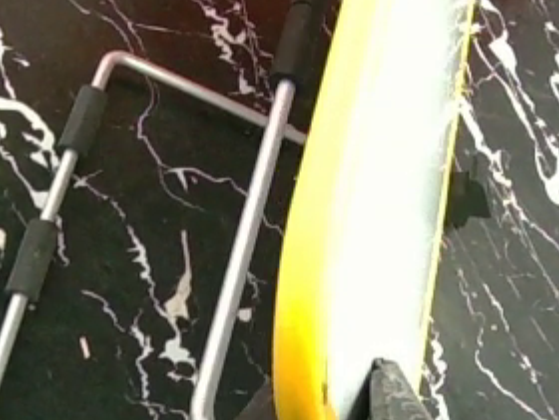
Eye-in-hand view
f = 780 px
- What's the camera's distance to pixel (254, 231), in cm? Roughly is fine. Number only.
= 30
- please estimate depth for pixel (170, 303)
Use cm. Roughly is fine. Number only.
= 29
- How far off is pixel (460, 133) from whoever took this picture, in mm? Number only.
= 375
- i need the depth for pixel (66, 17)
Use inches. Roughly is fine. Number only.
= 12
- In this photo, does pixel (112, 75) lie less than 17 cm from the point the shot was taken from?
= no
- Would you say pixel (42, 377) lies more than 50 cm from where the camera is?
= no
